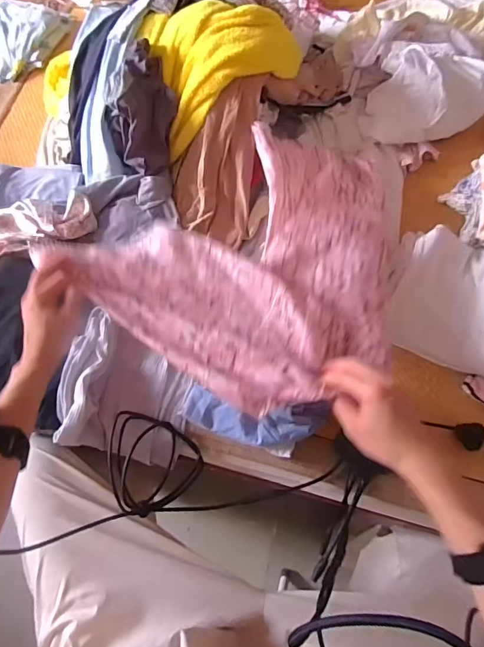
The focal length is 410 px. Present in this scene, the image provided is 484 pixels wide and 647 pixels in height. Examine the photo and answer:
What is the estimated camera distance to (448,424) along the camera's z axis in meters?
0.63

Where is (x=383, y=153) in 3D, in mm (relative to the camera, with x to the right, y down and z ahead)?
(262, -321, 775)

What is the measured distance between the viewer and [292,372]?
0.45 meters

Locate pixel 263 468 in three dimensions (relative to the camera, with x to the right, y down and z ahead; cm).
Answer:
(2.8, 20.6, 59.5)

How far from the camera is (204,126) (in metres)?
0.67

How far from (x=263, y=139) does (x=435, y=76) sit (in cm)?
33.0

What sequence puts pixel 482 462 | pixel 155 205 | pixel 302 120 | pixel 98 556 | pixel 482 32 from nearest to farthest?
pixel 98 556, pixel 482 462, pixel 155 205, pixel 302 120, pixel 482 32

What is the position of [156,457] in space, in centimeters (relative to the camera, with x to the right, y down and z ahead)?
(-12.8, 19.6, 59.6)

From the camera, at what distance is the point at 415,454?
38.6cm

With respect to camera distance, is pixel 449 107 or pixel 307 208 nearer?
pixel 307 208

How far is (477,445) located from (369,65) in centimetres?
70.4

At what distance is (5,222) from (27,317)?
1.006ft

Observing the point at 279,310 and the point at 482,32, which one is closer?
the point at 279,310

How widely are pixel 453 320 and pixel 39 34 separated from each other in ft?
3.43

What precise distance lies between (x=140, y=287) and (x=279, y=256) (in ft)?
0.67

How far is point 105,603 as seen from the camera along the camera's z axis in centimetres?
47.6

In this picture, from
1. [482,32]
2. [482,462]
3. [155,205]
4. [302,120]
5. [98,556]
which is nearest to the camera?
[98,556]

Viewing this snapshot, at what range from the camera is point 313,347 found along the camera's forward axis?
490 mm

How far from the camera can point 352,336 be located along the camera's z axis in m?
0.53

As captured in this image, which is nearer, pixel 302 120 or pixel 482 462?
pixel 482 462

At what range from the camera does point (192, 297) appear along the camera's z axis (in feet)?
1.74

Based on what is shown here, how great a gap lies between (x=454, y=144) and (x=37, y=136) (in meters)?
0.87

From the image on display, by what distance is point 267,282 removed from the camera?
0.54m
